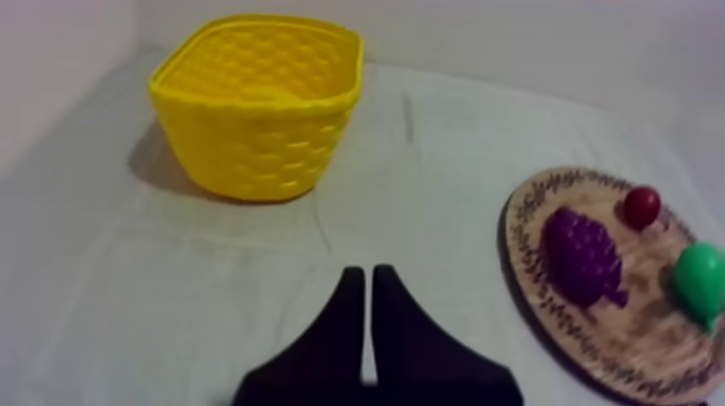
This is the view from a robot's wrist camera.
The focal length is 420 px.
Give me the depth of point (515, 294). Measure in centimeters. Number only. 35.6
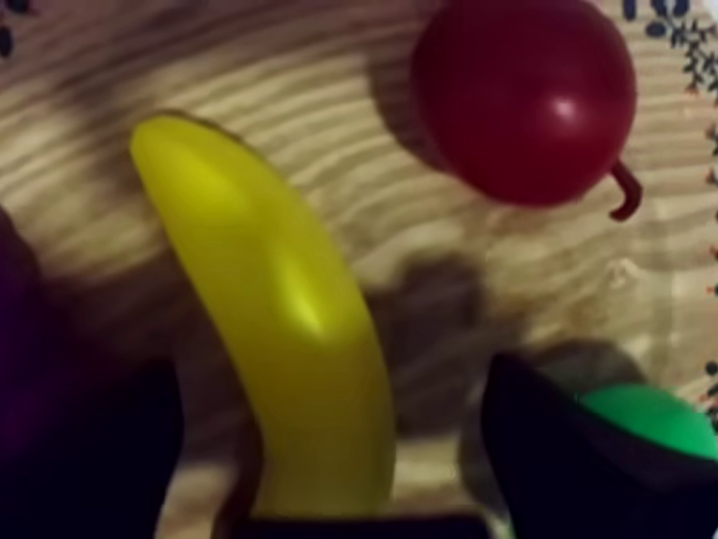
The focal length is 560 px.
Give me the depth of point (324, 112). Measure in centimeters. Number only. 13.1
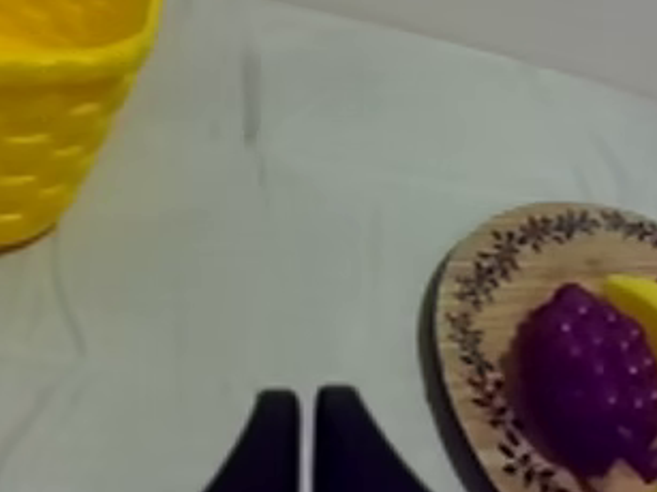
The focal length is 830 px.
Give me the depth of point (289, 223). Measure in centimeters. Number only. 46.4
